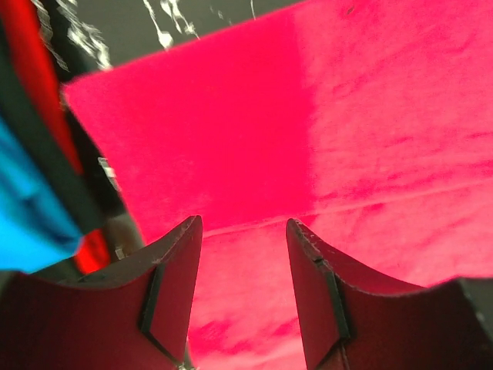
The gap from the gripper tips to the pink fabric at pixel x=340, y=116 is around 7.7 cm.
